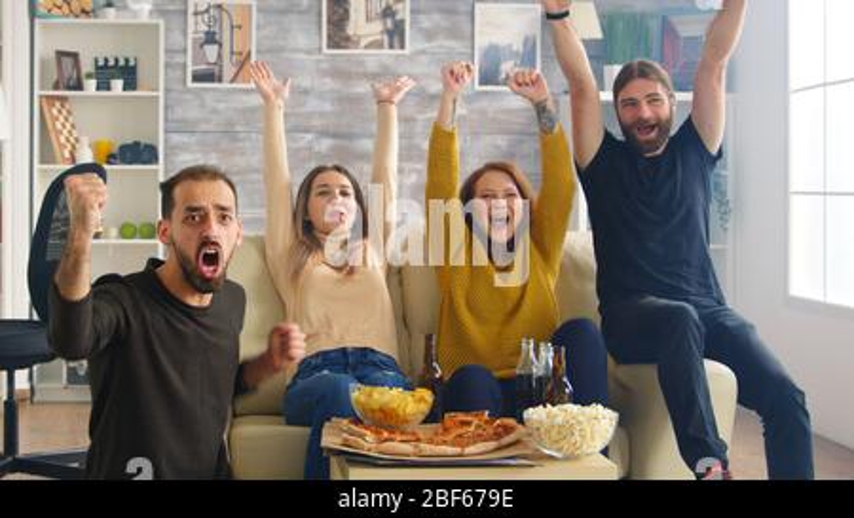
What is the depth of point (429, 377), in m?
3.309
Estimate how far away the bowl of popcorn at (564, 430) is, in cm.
276.2
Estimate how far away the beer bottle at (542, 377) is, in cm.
315.6
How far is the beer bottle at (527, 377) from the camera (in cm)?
318.8
